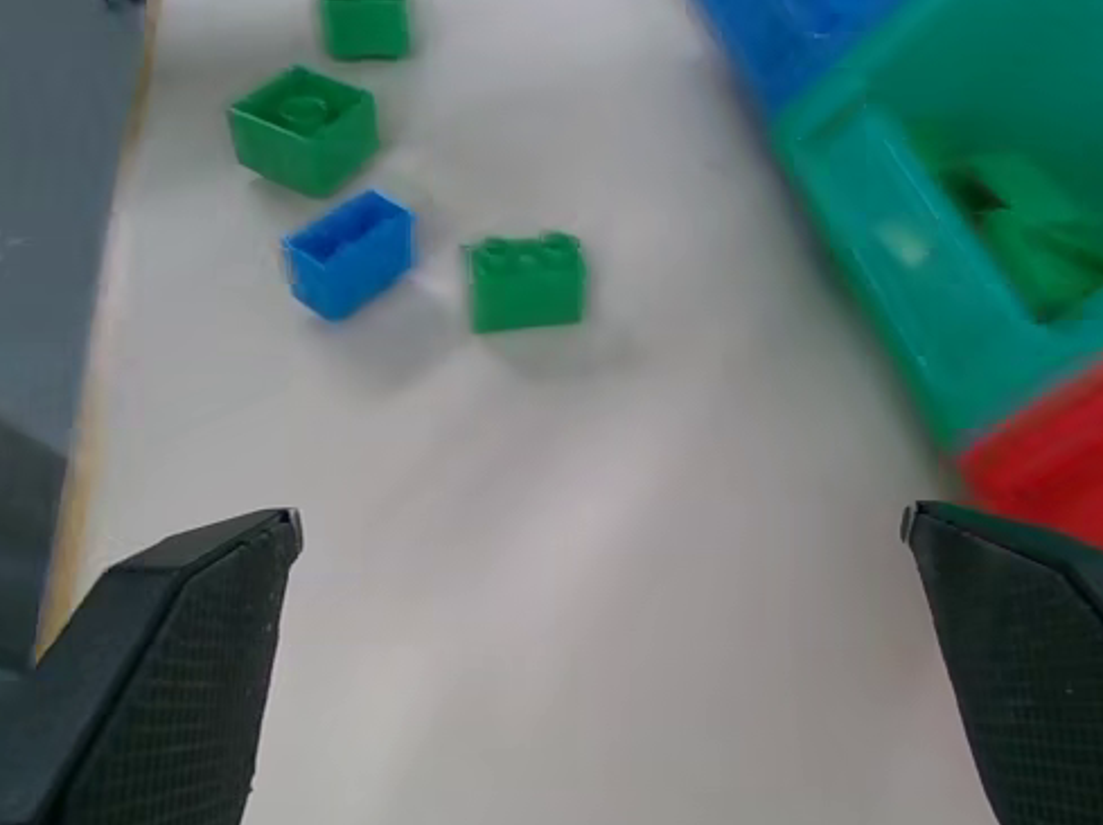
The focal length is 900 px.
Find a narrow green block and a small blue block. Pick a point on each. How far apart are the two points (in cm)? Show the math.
Narrow green block: pixel (528, 282), depth: about 24.0 cm
Small blue block: pixel (355, 251), depth: about 23.4 cm
Offset in the image plane: about 4.6 cm
Depth offset = 24.0 - 23.4 = 0.6 cm
Total distance = sqrt(offset in the image plane^2 + depth offset^2) = sqrt(4.6^2 + 0.6^2) = 4.6 cm
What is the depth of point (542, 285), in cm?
24.2
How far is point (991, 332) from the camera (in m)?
0.20
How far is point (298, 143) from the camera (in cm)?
26.0
